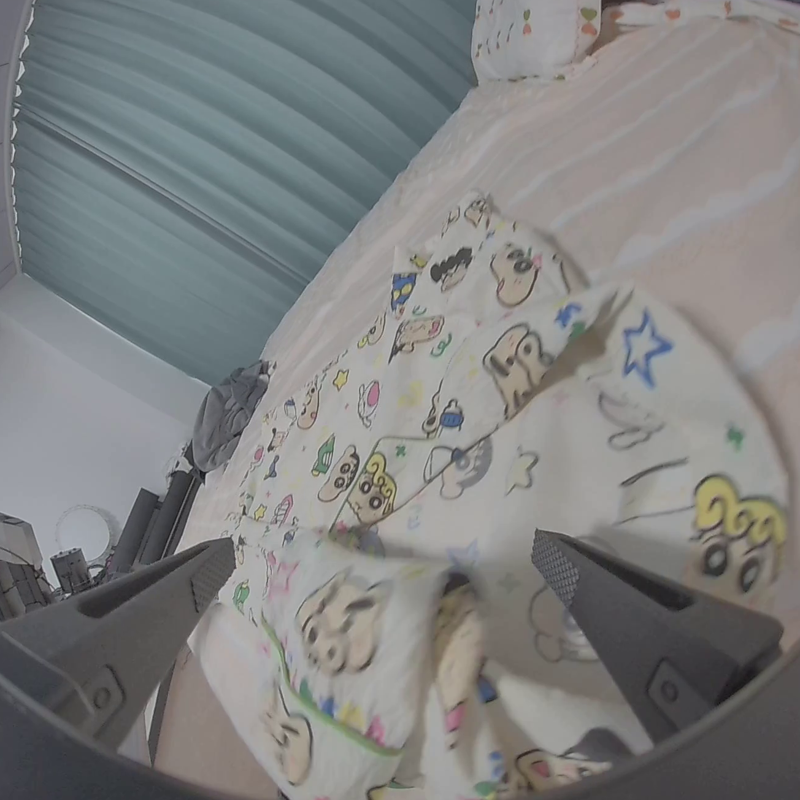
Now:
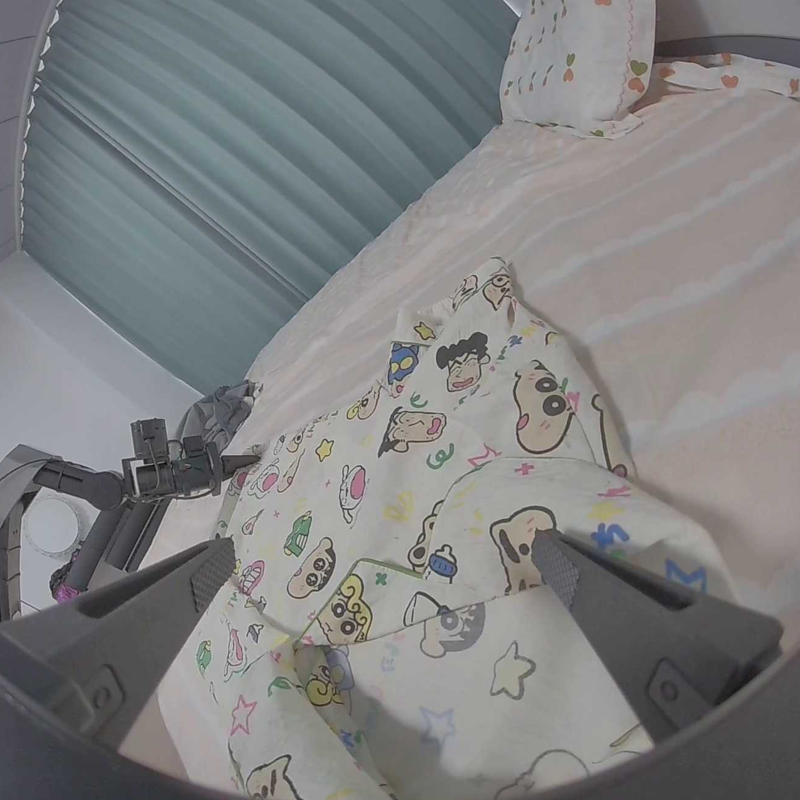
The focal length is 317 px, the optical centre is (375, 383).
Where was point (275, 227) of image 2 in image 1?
[270, 214]
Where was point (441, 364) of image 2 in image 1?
[435, 278]
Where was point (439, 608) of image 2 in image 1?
[453, 453]
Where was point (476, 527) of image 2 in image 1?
[472, 368]
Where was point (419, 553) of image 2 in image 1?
[431, 421]
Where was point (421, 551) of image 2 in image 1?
[432, 419]
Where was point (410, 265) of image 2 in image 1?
[403, 221]
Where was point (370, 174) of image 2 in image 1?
[357, 151]
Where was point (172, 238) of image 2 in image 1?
[171, 238]
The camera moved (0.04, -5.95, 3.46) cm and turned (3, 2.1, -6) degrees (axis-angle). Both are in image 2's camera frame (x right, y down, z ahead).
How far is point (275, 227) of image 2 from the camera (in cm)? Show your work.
Same point in image 1: (270, 214)
Lens distortion: too large to triangulate
Estimated depth: about 150.9 cm
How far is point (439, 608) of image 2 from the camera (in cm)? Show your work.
Same point in image 1: (453, 453)
Lens distortion: too large to triangulate
Estimated depth: about 13.6 cm
